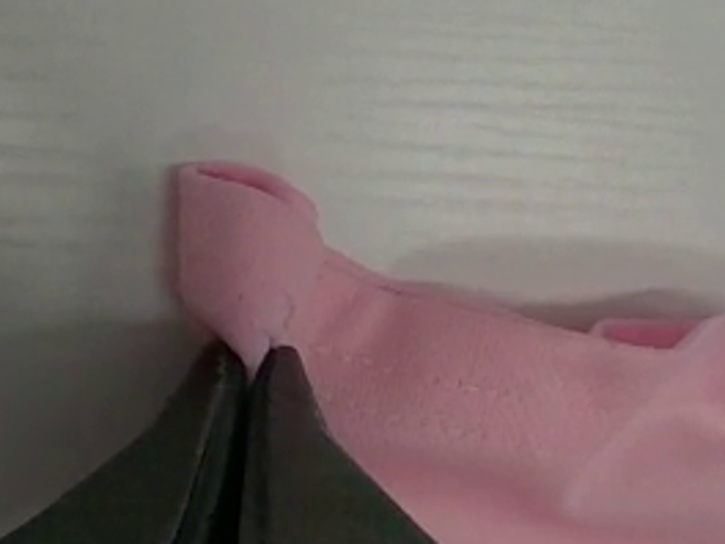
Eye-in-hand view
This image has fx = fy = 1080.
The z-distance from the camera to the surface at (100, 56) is 5.4 inches.
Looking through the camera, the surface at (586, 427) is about 7.2 inches away.
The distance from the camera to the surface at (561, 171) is 7.0 inches.
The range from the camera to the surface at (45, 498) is 5.6 inches.
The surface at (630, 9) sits 7.1 inches from the camera.
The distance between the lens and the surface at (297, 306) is 6.1 inches.
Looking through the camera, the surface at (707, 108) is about 7.6 inches away.
